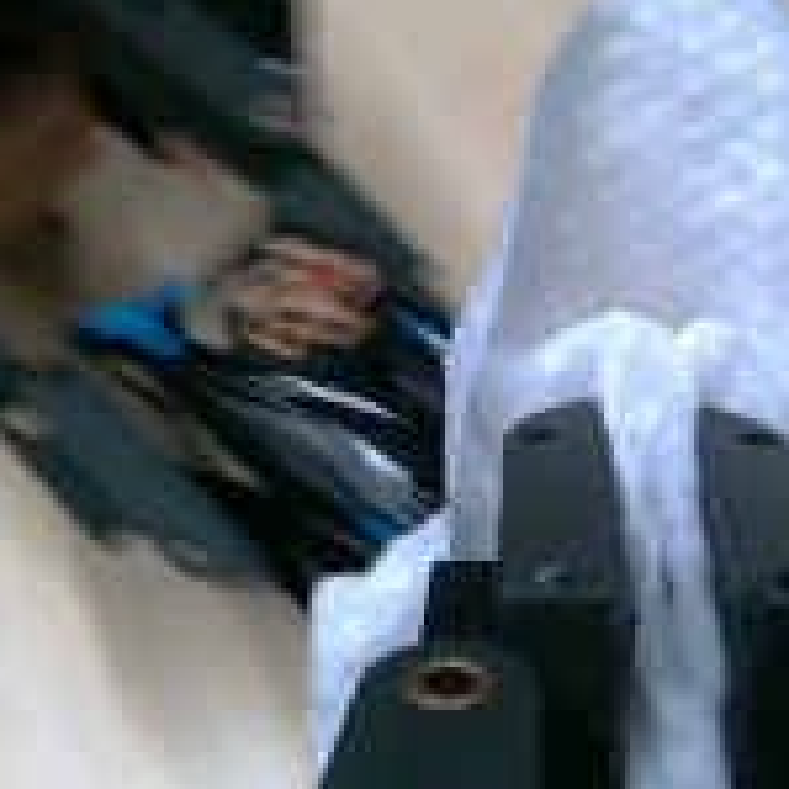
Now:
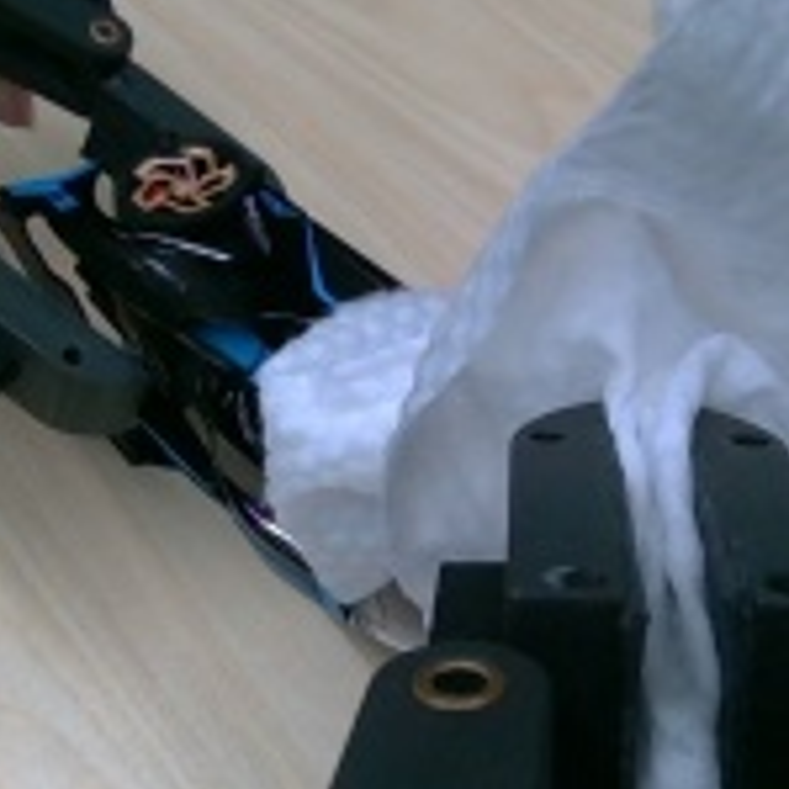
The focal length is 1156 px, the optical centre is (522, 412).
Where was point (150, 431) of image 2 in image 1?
moved
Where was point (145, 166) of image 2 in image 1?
moved
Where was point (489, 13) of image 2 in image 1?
out of view
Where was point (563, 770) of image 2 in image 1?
on the gripper
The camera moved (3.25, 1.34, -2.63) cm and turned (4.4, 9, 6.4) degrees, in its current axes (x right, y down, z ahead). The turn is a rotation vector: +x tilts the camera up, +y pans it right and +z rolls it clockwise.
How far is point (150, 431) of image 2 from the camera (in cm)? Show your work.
Match in image 1: it moved, so can't triangulate
Depth by eye ≈ 20.6 cm
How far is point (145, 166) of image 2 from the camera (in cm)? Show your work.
Match in image 1: it moved, so can't triangulate
Depth by eye ≈ 19.4 cm
